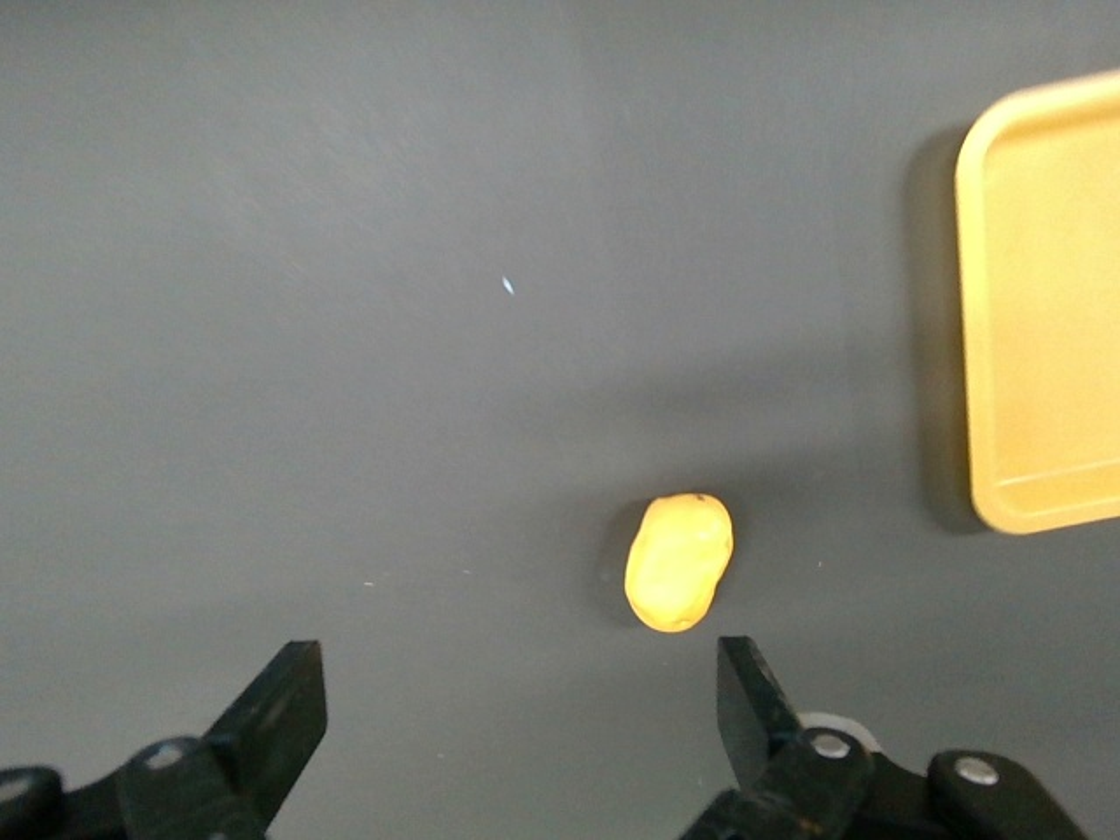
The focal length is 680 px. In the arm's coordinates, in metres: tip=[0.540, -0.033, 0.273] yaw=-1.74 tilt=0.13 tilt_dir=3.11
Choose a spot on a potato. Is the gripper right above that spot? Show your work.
Potato: pixel (676, 559)
Where the gripper would land: (541, 432)
Offset right in the picture ≈ 0.081 m
Offset up in the picture ≈ -0.072 m
Picture right, in the arm's axes = (cos(yaw), sin(yaw)) = (cos(-1.74), sin(-1.74)) = (-0.168, -0.986)
Picture up, in the arm's axes = (-sin(yaw), cos(yaw)) = (0.986, -0.168)
Move = offset right × picture right + offset up × picture up = 0.081 × (-0.168, -0.986) + (-0.072) × (0.986, -0.168) = (-0.085, -0.068) m
Goal = tip + move = (0.540, -0.033) + (-0.085, -0.068) = (0.455, -0.101) m
Distance to move = √((-0.085)² + (-0.068)²) = 0.109 m
Lined up (within 0.02 m)? 0.109 ≥ 0.02, so no
